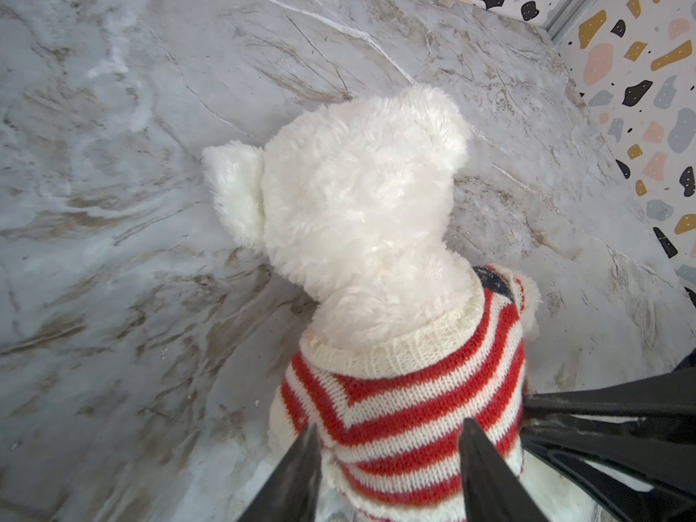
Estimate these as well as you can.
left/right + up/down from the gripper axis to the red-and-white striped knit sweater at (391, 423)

2 mm to the right, then 24 mm down

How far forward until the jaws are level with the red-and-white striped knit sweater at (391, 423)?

approximately 25 mm

